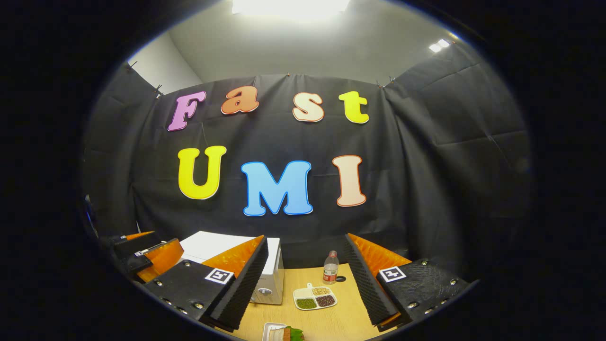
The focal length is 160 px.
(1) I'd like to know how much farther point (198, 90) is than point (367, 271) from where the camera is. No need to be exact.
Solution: around 58 centimeters
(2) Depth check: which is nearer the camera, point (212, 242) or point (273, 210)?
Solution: point (212, 242)
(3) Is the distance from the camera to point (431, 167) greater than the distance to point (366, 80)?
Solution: nope
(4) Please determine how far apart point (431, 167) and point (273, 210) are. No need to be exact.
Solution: around 85 centimeters
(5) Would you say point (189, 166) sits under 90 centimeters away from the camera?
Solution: yep
